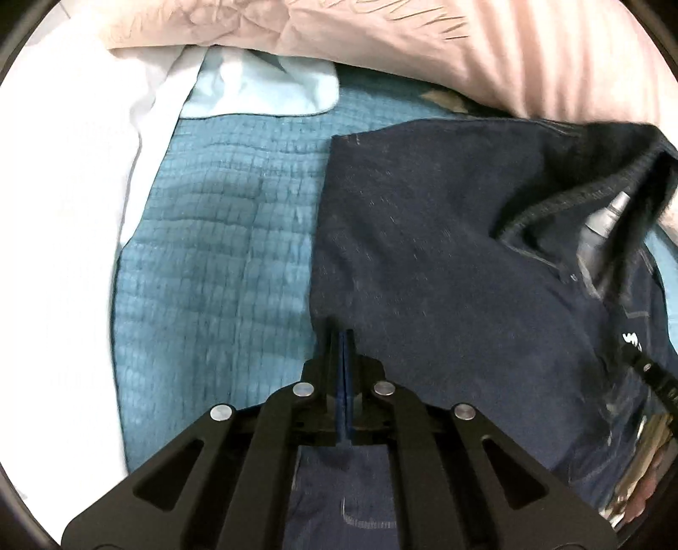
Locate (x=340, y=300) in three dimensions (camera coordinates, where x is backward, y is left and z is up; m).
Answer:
(-0.128, 0.000, -0.013)

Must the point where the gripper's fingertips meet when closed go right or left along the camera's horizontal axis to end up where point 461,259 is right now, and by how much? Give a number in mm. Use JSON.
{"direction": "right", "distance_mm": 69}

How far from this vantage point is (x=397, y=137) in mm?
138

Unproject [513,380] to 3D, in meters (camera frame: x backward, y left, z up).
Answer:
(-0.128, -0.111, -0.068)

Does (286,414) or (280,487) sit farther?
(286,414)

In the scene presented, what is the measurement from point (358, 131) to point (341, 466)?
0.661 feet

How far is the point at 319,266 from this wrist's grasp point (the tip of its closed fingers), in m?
0.040

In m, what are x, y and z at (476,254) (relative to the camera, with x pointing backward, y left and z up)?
(-0.136, -0.079, 0.011)

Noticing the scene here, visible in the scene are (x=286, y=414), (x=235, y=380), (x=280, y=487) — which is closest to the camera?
(x=280, y=487)

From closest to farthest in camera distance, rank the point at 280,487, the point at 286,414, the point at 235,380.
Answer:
the point at 280,487
the point at 286,414
the point at 235,380

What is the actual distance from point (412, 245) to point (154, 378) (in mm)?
174

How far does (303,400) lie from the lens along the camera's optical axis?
7.2 cm

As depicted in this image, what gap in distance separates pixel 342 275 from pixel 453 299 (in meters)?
0.062

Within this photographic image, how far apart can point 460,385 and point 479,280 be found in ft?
0.198

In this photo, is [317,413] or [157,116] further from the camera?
[157,116]

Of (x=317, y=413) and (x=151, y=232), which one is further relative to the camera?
(x=151, y=232)

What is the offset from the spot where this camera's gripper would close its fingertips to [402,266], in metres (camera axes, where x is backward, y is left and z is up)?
(-0.002, -0.033, 0.038)

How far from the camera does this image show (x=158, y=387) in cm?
12.1

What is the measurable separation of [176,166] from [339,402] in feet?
0.543

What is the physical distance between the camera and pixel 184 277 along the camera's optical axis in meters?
0.129

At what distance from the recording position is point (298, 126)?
140 millimetres

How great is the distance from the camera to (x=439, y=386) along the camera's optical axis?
123 mm

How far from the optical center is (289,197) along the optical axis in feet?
0.444

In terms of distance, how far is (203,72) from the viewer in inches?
4.98

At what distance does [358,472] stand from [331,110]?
0.739 ft

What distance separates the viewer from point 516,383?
128 millimetres

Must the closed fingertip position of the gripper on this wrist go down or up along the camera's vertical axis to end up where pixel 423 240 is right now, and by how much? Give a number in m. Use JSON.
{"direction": "up", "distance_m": 0.053}
